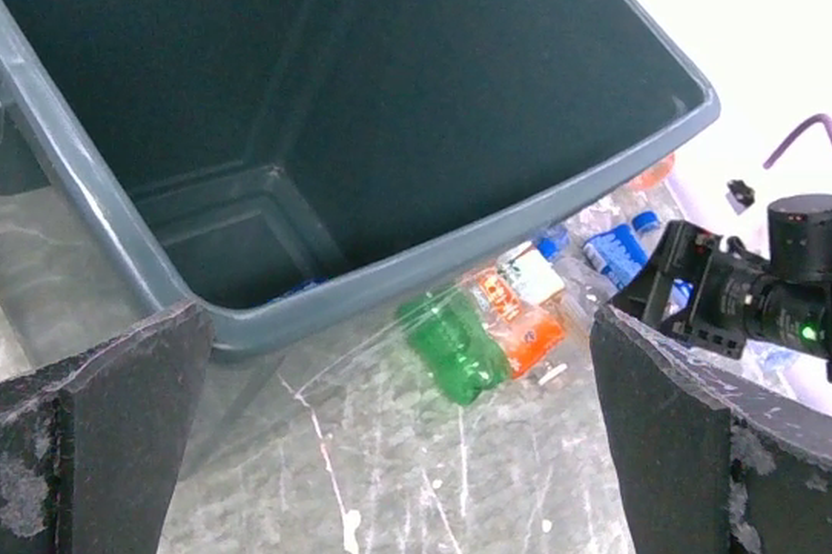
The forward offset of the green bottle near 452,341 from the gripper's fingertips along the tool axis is 211 millimeters.
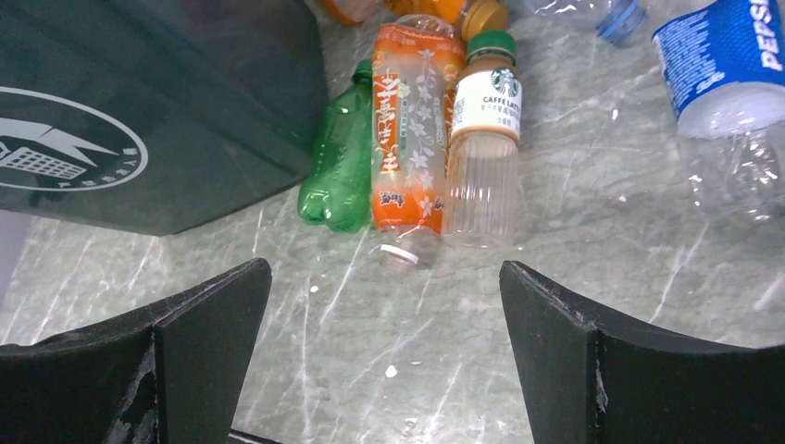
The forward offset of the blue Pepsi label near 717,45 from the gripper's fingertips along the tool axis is 153 millimeters.
